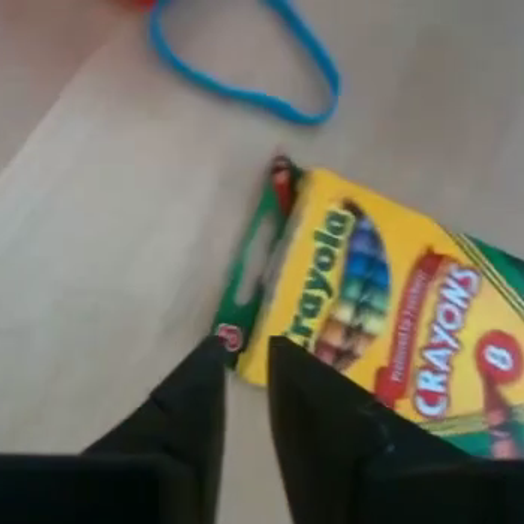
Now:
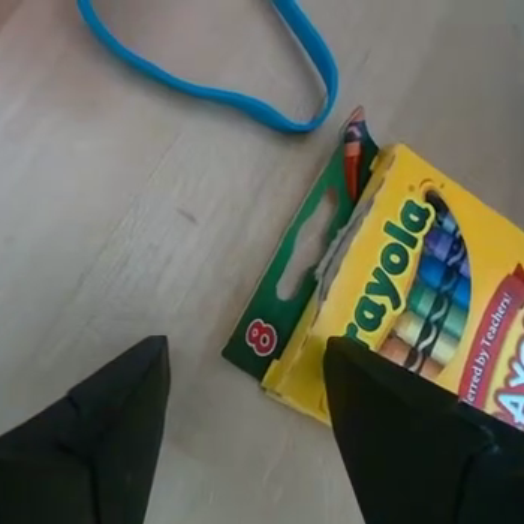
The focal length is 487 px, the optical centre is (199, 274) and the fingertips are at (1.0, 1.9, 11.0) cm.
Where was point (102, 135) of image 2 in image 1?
[163, 126]
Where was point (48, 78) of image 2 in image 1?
[125, 87]
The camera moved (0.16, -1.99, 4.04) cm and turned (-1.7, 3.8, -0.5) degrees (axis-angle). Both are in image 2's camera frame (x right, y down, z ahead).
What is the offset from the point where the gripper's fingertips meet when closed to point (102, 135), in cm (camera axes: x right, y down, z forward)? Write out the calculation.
Match in image 1: (163, 126)
Lens distortion: small
Corrected for the turn = (163, 126) rotated by (1.7, -3.8, 0.5) degrees = (131, 108)
Disparity in x = 131 − 102 = 29 px
Pixels from centre = 131 − 199 = -68 px
Depth = (focal length × move right − pixels from centre × move ahead) / disparity = (487 × 0.16 − (-68) × 4.04) / 29 = (77.92 − (-274.72)) / 29 = 352.64 / 29 = 12.2 cm
Right of the camera = (x − centre x) × depth / focal length = (102 − 199) × 12.2 / 487 = -2.4 cm
Down from the camera = (y − centre y) × depth / focal length = (135 − 274) × 12.2 / 487 = -3.5 cm
Offset = (right, down, depth) − fingertips = (-2.4, -3.5, 12.2) − (1.0, 1.9, 11.0) = (-3.4, -5.4, 1.2) cm
Is that point where the fingertips would close? no
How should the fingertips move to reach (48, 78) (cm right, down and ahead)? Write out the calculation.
Match in image 1: (125, 87)
Lens distortion: small
Corrected for the turn = (125, 87) rotated by (1.7, -3.8, 0.5) degrees = (92, 67)
Disparity in x = 92 − 48 = 44 px
Pixels from centre = 92 − 199 = -107 px
Depth = (focal length × move right − pixels from centre × move ahead) / disparity = (487 × 0.16 − (-107) × 4.04) / 44 = (77.92 − (-432.28)) / 44 = 510.2 / 44 = 11.6 cm
Right of the camera = (x − centre x) × depth / focal length = (48 − 199) × 11.6 / 487 = -3.6 cm
Down from the camera = (y − centre y) × depth / focal length = (78 − 274) × 11.6 / 487 = -4.7 cm
Offset = (right, down, depth) − fingertips = (-3.6, -4.7, 11.6) − (1.0, 1.9, 11.0) = (-4.6, -6.6, 0.6) cm
Is that point where the fingertips would close? no
